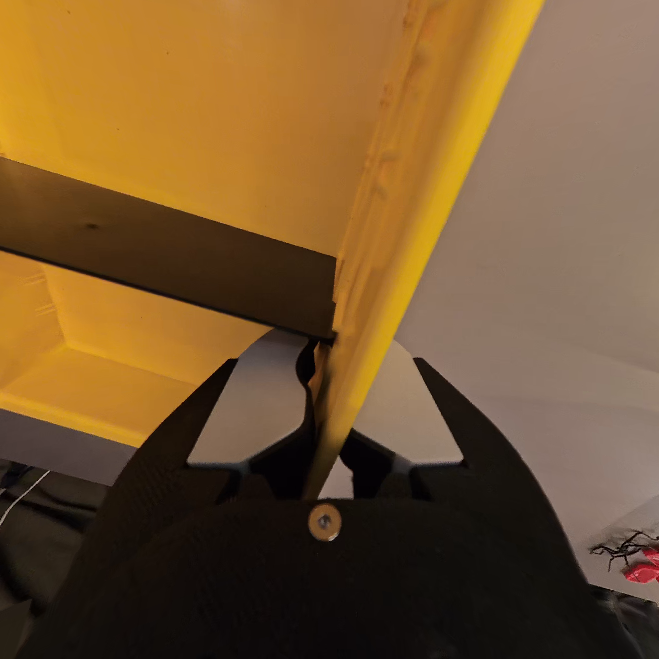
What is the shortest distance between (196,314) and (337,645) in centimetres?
17.1

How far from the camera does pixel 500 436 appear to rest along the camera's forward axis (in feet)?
0.227

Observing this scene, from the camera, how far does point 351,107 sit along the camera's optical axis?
11.4 cm

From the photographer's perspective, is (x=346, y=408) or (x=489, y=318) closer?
(x=346, y=408)

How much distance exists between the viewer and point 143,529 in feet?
0.173

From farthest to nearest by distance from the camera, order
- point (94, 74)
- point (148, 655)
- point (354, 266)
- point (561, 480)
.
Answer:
point (561, 480) → point (94, 74) → point (354, 266) → point (148, 655)

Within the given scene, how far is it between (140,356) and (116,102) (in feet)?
0.492

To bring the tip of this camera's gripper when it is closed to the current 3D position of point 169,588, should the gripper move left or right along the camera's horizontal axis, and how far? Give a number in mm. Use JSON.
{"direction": "left", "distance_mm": 23}

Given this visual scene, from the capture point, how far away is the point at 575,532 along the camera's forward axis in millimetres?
248

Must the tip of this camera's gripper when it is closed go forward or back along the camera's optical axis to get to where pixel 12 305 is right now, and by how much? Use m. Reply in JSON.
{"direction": "forward", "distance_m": 0.021}

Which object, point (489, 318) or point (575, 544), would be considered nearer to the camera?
point (489, 318)

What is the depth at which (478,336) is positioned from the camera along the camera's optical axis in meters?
0.162

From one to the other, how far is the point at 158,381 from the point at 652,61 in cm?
29.6

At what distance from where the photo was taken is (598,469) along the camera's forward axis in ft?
0.668

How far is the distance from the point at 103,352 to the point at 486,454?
0.248m

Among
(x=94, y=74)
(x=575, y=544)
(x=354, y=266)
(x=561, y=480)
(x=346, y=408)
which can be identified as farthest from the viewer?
(x=575, y=544)

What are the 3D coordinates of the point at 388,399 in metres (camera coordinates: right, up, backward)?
(0.017, -0.020, -0.080)

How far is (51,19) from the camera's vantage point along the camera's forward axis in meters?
0.113

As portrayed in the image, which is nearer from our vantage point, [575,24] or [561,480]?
[575,24]

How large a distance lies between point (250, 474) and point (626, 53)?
182mm

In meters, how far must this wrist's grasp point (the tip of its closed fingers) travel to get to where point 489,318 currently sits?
0.092

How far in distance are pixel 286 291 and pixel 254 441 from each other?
57 millimetres

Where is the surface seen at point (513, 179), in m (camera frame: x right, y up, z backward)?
(0.081, 0.066, -0.121)

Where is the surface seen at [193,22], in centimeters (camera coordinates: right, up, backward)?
(-5.3, 11.9, -10.7)

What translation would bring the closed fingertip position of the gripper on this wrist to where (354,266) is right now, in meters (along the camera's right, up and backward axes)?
(0.010, 0.014, 0.052)

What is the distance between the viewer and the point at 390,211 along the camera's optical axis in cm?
6.2

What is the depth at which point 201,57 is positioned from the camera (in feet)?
0.369
